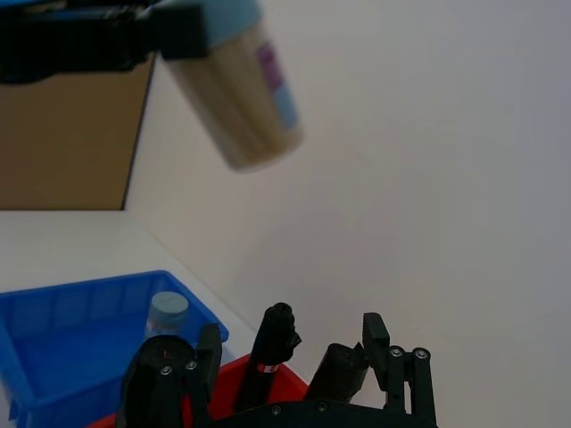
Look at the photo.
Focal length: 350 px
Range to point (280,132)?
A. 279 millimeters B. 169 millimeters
B

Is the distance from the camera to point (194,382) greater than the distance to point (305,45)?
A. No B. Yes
A

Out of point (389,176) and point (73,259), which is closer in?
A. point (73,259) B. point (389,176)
B

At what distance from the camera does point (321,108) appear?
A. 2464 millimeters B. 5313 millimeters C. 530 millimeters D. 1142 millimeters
C

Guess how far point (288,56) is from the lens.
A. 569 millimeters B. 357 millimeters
A

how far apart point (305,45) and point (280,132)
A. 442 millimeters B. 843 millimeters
A

